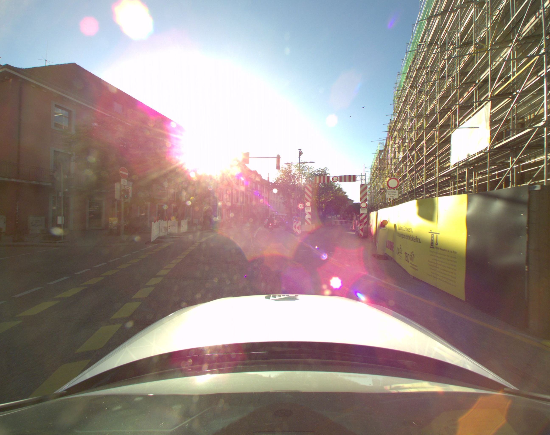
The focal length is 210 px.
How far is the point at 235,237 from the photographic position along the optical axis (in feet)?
45.4

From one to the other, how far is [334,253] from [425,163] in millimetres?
11933

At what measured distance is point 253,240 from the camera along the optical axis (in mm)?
12184

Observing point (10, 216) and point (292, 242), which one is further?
point (10, 216)

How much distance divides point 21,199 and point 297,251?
2035cm

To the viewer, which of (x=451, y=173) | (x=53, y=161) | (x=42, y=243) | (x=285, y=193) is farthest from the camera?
(x=285, y=193)

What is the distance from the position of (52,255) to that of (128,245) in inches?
105

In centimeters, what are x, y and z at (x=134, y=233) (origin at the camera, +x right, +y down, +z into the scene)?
(-1052, 122, 1503)

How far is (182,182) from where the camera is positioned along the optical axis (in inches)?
561

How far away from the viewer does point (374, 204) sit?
1562 inches

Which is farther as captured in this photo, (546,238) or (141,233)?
(141,233)

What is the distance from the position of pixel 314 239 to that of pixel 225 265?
8.16 meters

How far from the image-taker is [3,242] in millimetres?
11615

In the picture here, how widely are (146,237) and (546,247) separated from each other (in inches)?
622

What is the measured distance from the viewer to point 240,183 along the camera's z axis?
148 feet

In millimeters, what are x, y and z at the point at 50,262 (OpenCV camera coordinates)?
(-7362, 1469, 6644)

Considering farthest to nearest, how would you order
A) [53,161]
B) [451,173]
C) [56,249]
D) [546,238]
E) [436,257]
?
1. [53,161]
2. [451,173]
3. [56,249]
4. [436,257]
5. [546,238]

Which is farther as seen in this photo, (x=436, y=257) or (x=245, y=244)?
(x=245, y=244)

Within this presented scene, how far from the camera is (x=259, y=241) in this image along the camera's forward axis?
39.2 ft

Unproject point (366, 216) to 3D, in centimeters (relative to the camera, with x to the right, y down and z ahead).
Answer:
(784, 7, 1850)

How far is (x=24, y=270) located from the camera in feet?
18.7

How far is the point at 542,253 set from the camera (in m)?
2.75

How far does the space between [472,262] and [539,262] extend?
2.95 feet
